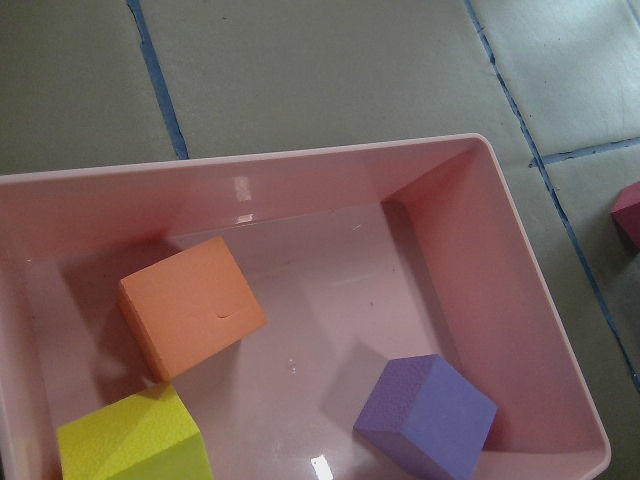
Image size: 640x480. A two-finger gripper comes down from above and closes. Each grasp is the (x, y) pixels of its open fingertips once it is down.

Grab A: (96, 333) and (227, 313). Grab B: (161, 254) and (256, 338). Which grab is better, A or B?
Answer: B

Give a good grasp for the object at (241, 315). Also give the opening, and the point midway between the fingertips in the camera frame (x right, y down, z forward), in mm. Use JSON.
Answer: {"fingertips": [[175, 247], [225, 363]], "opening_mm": 80, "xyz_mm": [-75, 40, 292]}

